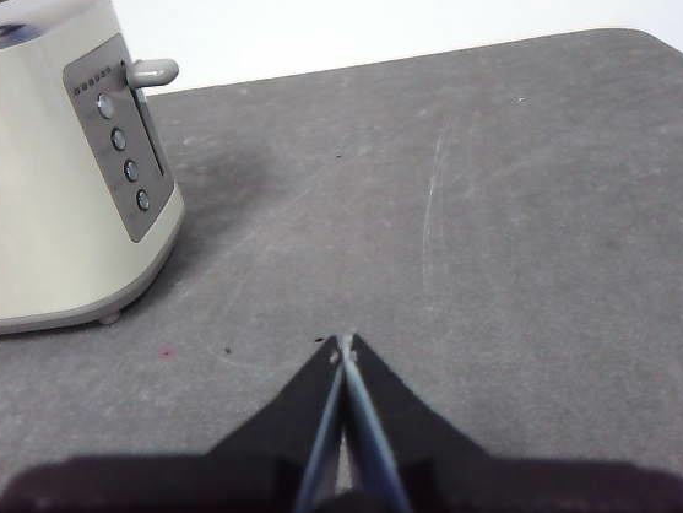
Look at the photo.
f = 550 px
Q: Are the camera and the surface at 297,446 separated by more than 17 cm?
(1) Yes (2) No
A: 2
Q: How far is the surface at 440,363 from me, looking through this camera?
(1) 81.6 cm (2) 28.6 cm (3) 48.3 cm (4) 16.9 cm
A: 2
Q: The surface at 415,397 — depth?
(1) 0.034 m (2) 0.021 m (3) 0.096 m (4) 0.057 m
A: 3
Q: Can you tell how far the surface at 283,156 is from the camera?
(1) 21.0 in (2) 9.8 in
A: 1
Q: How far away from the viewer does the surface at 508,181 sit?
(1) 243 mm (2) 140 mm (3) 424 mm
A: 3
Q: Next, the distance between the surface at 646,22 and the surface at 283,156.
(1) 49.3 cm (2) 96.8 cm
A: 1
